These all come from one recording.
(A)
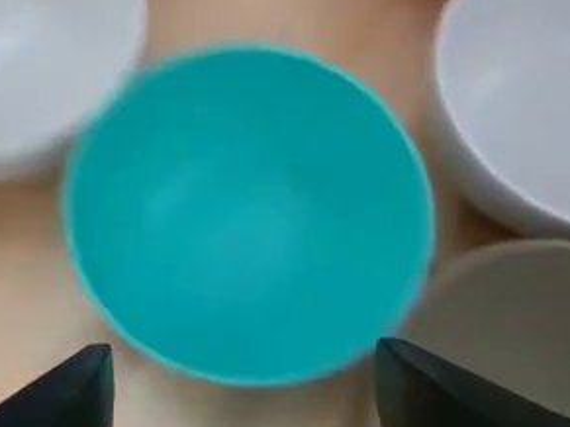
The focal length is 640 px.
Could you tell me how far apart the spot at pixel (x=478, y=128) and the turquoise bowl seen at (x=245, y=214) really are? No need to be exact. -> 135 millimeters.
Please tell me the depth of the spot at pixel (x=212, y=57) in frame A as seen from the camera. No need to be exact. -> 285 millimeters.
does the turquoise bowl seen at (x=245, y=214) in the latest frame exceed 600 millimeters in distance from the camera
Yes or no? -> No.
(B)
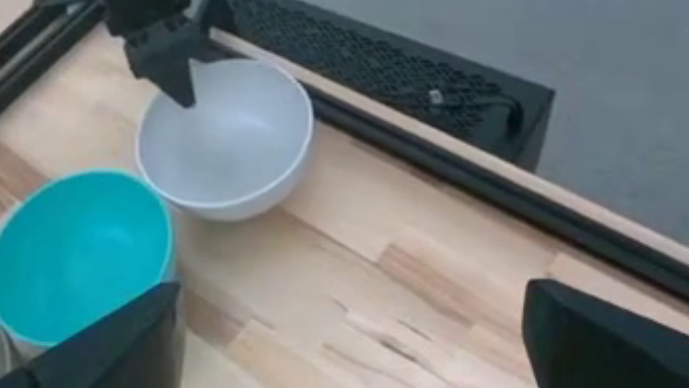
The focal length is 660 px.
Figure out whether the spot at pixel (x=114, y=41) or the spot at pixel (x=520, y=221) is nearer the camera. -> The spot at pixel (x=520, y=221).
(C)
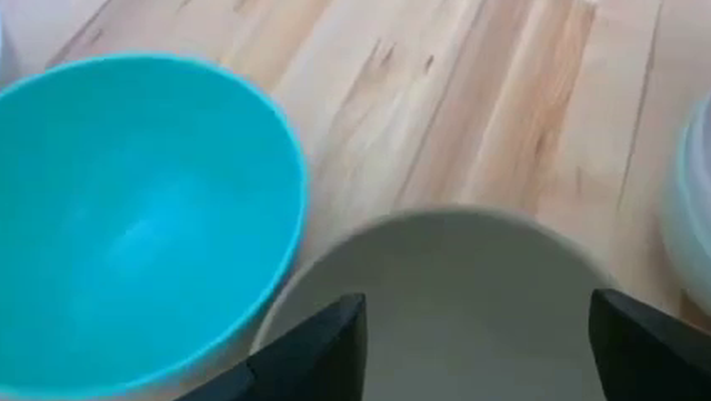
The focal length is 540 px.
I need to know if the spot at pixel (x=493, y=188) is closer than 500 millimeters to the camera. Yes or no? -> Yes.
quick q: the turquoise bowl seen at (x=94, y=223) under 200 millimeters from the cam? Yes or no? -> No.
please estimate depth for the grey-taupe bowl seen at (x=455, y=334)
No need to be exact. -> 251 millimeters.
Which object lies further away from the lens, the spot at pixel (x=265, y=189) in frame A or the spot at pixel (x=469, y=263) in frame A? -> The spot at pixel (x=265, y=189) in frame A.
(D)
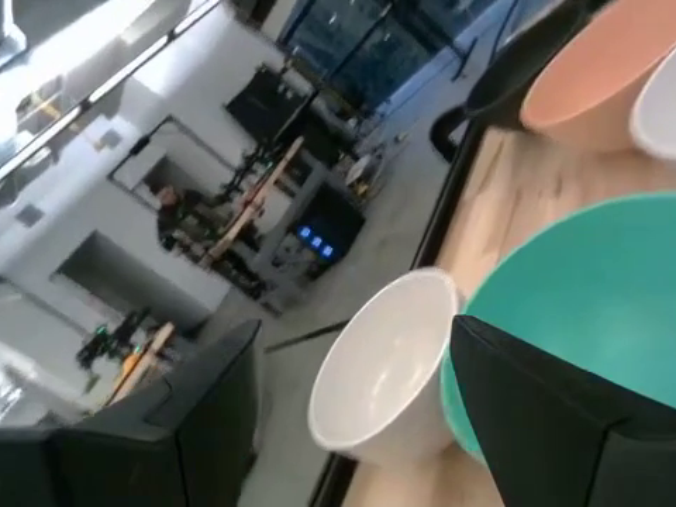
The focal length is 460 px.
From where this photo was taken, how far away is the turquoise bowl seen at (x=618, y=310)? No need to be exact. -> 260 millimeters.
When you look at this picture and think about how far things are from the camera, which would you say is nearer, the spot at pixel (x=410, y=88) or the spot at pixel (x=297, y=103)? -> The spot at pixel (x=297, y=103).
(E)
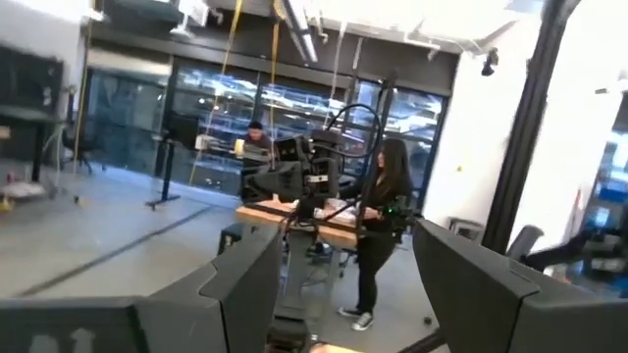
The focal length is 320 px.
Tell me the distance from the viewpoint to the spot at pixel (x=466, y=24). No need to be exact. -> 2990 millimeters.
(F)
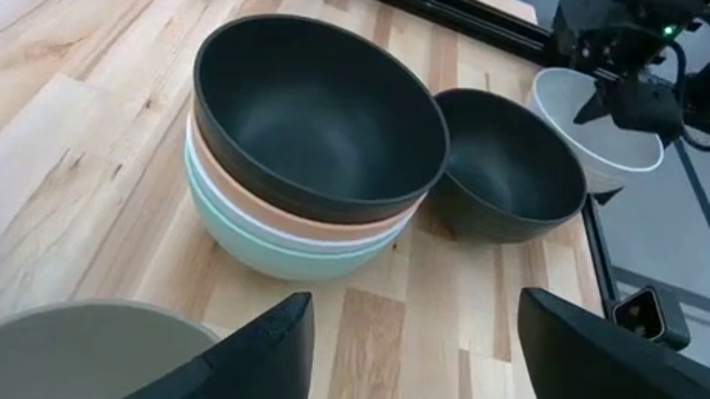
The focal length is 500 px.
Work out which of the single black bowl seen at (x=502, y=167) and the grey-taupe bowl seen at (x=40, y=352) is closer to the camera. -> The grey-taupe bowl.
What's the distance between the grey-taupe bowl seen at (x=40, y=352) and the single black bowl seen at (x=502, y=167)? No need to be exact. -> 388 millimeters.
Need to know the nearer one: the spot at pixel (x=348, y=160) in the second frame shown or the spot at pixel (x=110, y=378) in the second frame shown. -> The spot at pixel (x=110, y=378) in the second frame shown.
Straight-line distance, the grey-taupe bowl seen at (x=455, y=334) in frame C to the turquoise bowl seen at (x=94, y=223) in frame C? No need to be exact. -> 182 millimeters.
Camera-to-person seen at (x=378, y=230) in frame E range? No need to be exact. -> 2095 millimeters.
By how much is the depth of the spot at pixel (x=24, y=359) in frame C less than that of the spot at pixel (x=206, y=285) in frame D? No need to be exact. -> 3548 millimeters.
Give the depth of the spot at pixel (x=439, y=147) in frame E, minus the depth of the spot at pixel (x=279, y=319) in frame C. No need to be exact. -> 3753 millimeters.
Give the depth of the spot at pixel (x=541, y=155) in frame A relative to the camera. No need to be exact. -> 366 millimeters.
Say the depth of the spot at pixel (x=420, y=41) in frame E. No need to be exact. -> 3593 millimeters.
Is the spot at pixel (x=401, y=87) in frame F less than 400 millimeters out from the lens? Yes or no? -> Yes.
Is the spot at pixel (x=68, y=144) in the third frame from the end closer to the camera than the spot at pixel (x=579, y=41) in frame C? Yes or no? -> No.
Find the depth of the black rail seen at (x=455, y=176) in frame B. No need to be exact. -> 570 millimeters.
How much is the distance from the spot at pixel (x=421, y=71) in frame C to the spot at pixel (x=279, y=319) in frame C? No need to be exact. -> 210 millimeters.
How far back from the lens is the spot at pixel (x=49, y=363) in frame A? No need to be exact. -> 293 millimeters.
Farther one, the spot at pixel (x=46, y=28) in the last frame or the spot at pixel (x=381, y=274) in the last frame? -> The spot at pixel (x=46, y=28) in the last frame.
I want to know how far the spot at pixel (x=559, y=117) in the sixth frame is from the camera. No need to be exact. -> 583 millimeters.
